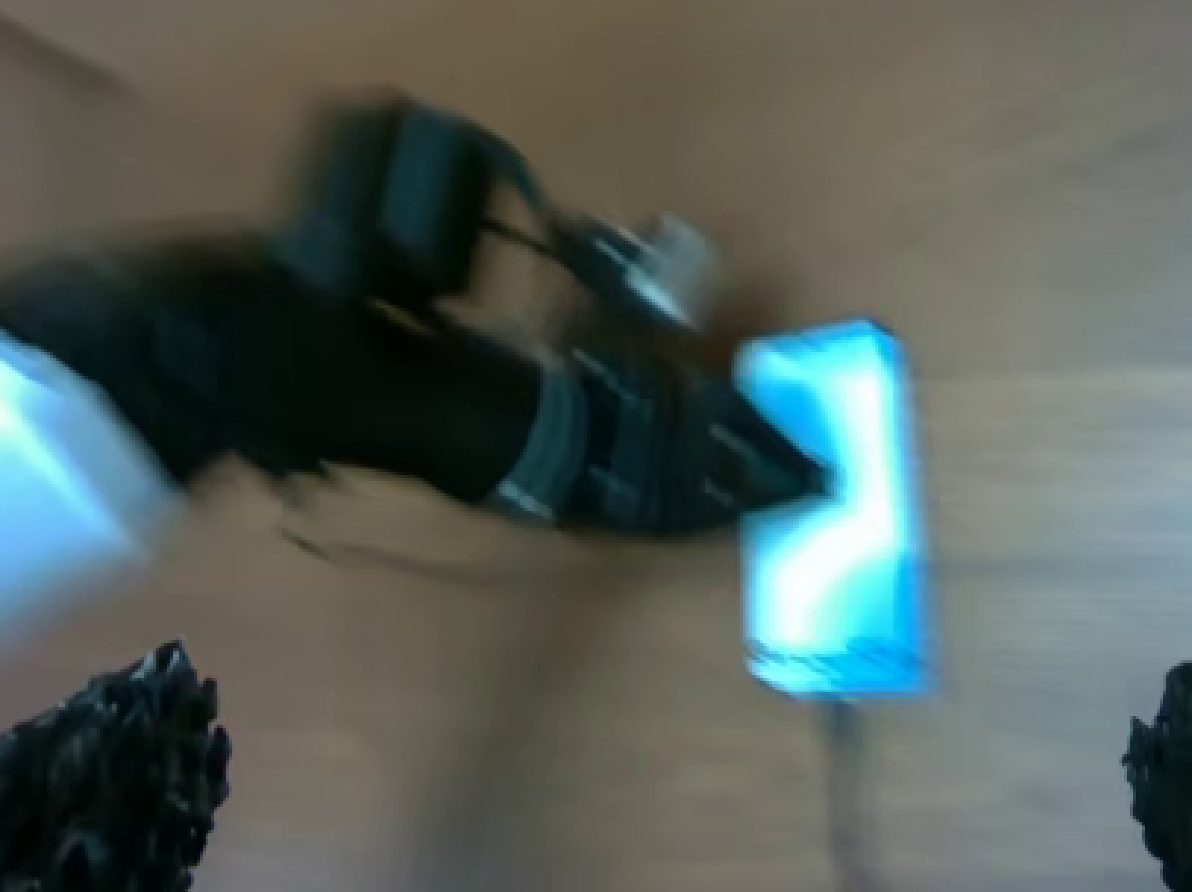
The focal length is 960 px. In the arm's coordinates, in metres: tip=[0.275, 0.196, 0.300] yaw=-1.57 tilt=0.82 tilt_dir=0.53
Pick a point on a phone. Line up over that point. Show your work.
Phone: at (832, 544)
Where the gripper would land: (1086, 638)
Error right in the picture ≈ -0.099 m
Error up in the picture ≈ 0.038 m
Picture right, in the arm's axes = (cos(yaw), sin(yaw)) = (cos(-1.57), sin(-1.57)) = (0.001, -1.000)
Picture up, in the arm's axes = (-sin(yaw), cos(yaw)) = (1.000, 0.001)
Move = error right × picture right + error up × picture up = -0.099 × (0.001, -1.000) + 0.038 × (1.000, 0.001) = (0.038, 0.099) m
Target = tip + move = (0.275, 0.196) + (0.038, 0.099) = (0.313, 0.295) m
Distance to move = √(0.038² + 0.099²) = 0.106 m
Lined up before the move (within 0.02 m)? 0.106 ≥ 0.02, so no
